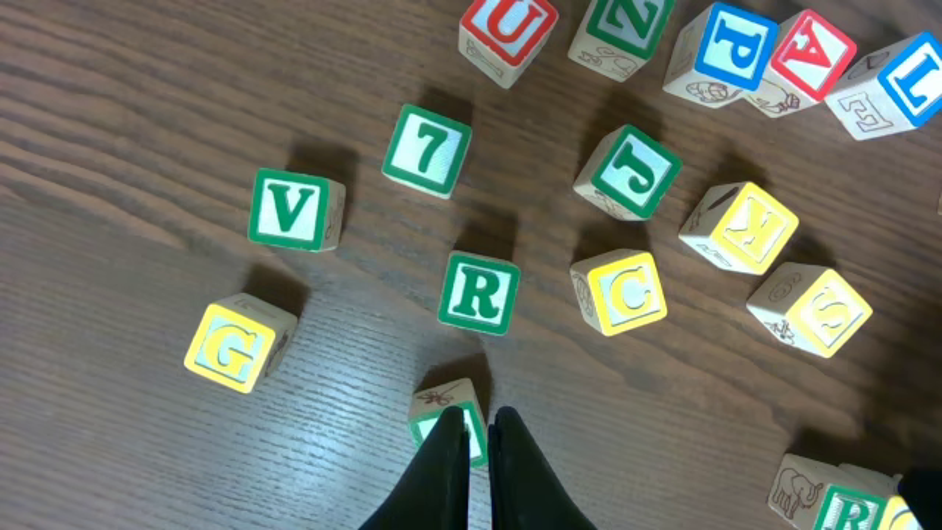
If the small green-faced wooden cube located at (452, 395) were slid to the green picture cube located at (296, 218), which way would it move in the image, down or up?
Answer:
Up.
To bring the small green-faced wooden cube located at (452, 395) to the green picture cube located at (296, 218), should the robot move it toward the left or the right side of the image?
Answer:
Left.
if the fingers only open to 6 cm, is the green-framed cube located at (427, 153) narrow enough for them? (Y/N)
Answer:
Y.
